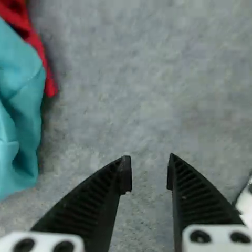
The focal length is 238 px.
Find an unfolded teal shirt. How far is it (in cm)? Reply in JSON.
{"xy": [6, 116], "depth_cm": 14.7}
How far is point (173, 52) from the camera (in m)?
0.173
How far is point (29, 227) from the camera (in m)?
0.204
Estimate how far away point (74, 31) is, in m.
0.166
